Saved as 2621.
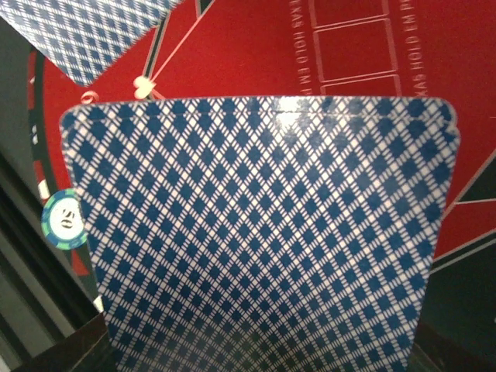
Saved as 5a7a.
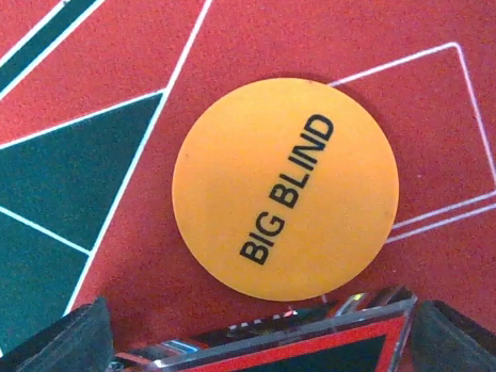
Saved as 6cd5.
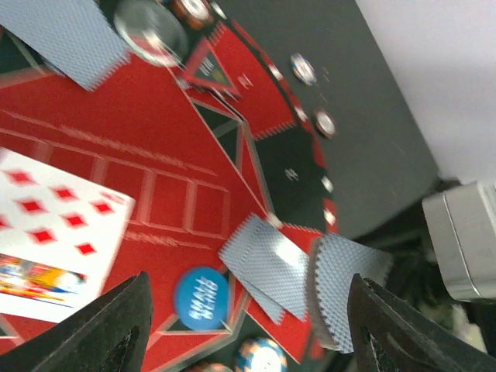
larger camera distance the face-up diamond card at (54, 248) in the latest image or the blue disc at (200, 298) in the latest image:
The blue disc.
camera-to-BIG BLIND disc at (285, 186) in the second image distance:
89 millimeters.
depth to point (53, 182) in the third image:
202 millimeters.
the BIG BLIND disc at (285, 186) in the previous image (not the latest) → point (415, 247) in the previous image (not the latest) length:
33 millimeters.
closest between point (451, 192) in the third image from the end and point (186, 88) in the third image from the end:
Point (451, 192) in the third image from the end.
